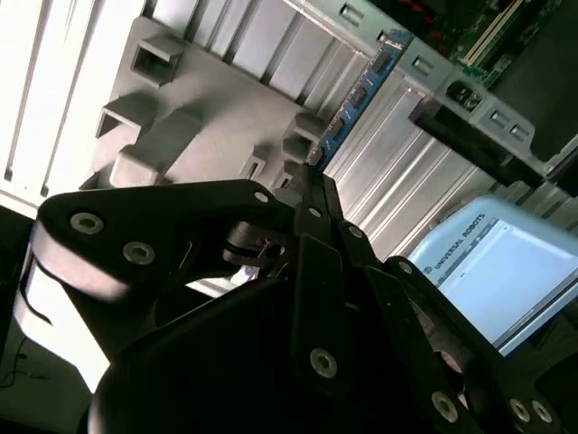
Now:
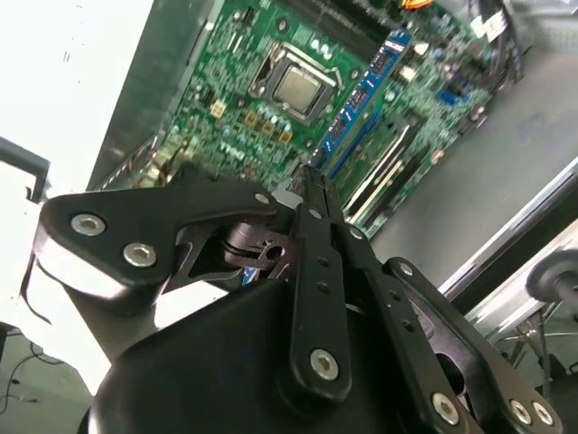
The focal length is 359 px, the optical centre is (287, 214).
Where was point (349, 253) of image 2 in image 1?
on the gripper
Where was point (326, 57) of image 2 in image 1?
out of view
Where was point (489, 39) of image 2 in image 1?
out of view
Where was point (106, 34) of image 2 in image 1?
out of view
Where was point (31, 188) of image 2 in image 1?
out of view
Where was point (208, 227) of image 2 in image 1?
on the gripper
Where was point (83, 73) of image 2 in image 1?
out of view
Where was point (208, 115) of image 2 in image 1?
out of view
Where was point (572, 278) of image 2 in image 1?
out of view
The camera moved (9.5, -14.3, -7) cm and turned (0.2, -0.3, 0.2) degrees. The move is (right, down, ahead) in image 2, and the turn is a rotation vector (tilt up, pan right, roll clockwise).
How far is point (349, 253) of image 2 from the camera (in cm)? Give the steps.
In image 1: it moves with the camera, so can't triangulate
Depth by eye ~ 11.7 cm
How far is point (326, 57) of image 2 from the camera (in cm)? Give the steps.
In image 1: out of view, so can't triangulate
Depth by eye ~ 31.2 cm
